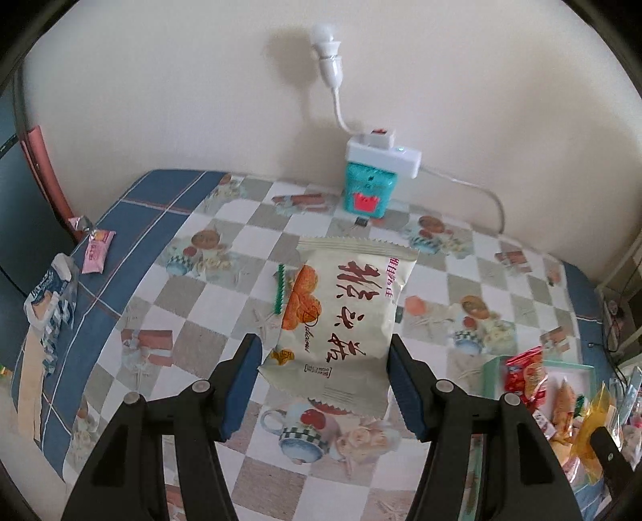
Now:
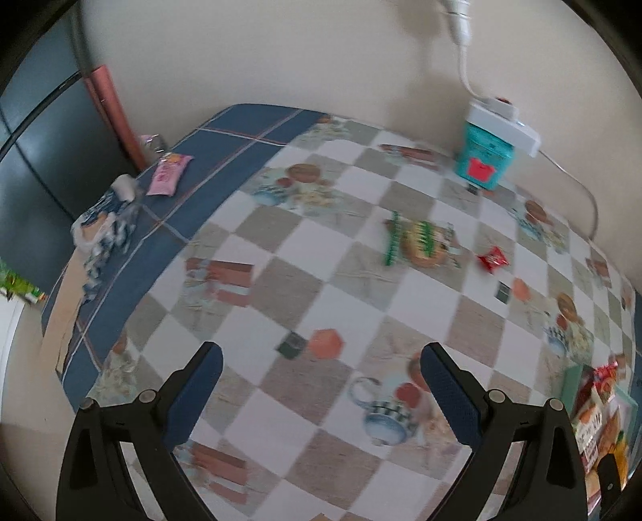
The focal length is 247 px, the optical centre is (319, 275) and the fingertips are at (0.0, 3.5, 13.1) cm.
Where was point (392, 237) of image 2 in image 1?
[280, 287]
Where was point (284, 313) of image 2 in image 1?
[200, 367]
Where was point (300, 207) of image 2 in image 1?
[203, 273]
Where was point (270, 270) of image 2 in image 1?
[185, 333]
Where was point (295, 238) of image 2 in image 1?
[201, 302]
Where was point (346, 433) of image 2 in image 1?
[268, 457]
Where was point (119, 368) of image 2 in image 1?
[86, 430]
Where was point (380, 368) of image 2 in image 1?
[283, 400]
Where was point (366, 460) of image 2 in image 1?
[291, 477]
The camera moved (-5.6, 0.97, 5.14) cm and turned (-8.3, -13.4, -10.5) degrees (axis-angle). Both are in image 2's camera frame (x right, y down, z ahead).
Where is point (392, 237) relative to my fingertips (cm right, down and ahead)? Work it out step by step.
Match in image 1: (280, 287)
Lens distortion: too large to triangulate
Depth: about 25.8 cm
Right of the camera: about 7.9 cm
Down from the camera: about -4.2 cm
From the fingertips = (right, down, depth) - fingertips = (7.9, -4.2, 25.8) - (0.0, 3.5, 13.1) = (7.9, -7.7, 12.7) cm
Between the fingers? no
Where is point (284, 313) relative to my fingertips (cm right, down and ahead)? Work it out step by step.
Match in image 1: (200, 367)
Lens distortion: too large to triangulate
Depth: about 23.8 cm
Right of the camera = (x - centre x) * depth / focal length = (284 - 319) * 23.8 / 247 = -3.4 cm
Down from the camera = (y - centre y) * depth / focal length = (313 - 275) * 23.8 / 247 = 3.7 cm
From the fingertips = (right, down, depth) - fingertips = (-3.4, 3.7, 23.8) - (0.0, 3.5, 13.1) = (-3.4, 0.2, 10.7) cm
Between the fingers? no
